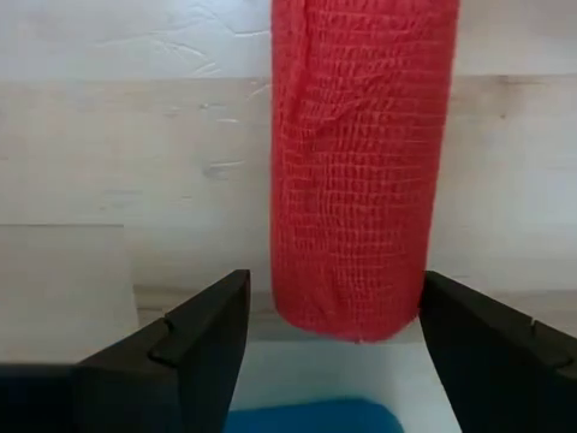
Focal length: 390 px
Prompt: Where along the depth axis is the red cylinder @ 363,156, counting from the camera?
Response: The depth is 8.3 cm.

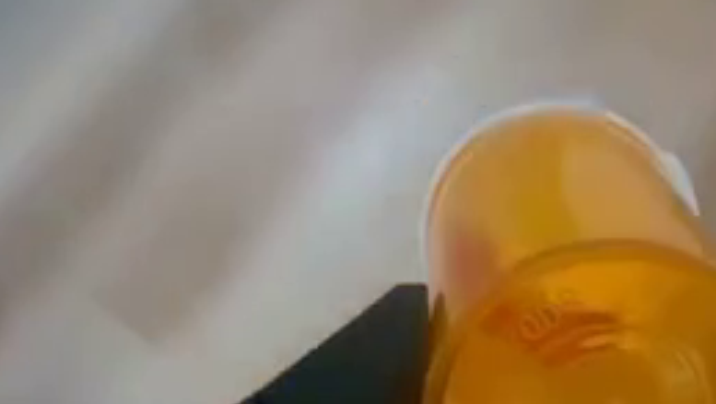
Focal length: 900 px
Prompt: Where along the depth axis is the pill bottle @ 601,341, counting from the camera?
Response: The depth is 8.9 cm.

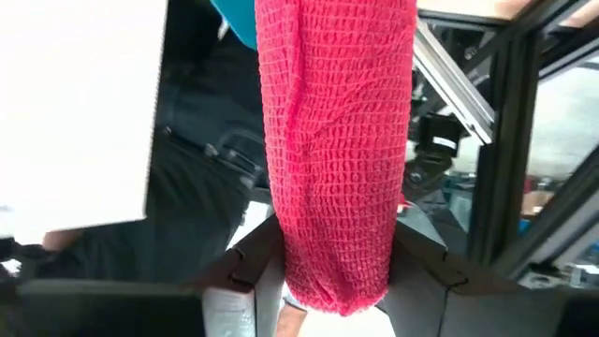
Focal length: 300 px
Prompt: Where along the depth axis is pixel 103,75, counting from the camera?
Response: The depth is 19.8 cm.

